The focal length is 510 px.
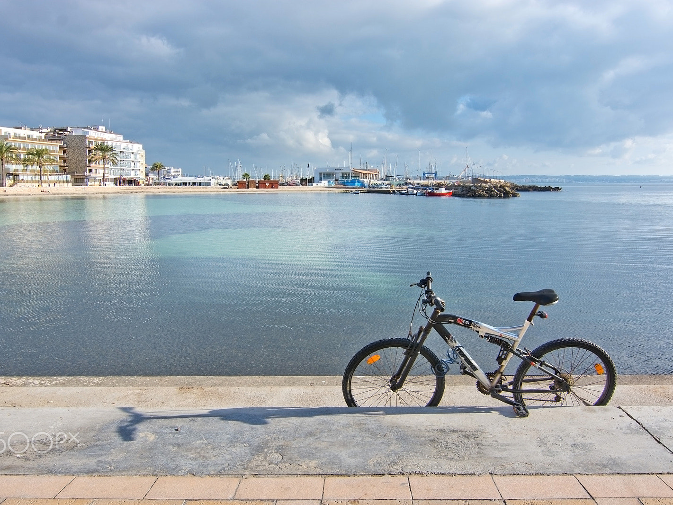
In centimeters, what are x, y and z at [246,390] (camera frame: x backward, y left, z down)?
(-668, 118, 179)

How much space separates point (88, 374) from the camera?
28.0ft

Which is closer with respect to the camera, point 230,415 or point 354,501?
point 354,501

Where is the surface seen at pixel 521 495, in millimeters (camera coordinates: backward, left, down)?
(-3597, -1301, 1713)

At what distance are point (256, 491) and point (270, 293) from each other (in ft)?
38.6

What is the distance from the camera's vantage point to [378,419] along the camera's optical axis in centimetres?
481

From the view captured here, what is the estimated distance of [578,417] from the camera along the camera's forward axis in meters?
4.85

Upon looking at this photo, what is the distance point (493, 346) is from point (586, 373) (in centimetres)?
429

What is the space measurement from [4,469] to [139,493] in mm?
1202

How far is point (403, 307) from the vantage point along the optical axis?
13650mm

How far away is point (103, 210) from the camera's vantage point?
60.8m

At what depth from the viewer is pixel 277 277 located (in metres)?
18.1

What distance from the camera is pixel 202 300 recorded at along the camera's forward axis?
14.4 metres

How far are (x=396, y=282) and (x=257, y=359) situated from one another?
909 centimetres

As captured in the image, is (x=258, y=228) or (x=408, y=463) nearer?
(x=408, y=463)

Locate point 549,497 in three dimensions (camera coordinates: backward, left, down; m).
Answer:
(-3.57, -1.49, 1.72)

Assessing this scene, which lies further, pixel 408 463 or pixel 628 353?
pixel 628 353

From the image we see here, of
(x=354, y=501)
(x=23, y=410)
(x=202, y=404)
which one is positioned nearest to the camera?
(x=354, y=501)

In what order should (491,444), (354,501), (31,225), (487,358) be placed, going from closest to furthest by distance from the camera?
(354,501) < (491,444) < (487,358) < (31,225)

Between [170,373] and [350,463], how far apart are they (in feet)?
17.6

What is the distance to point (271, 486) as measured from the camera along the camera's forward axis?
12.2 ft

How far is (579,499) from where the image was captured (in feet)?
11.7

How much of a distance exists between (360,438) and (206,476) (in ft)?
4.30
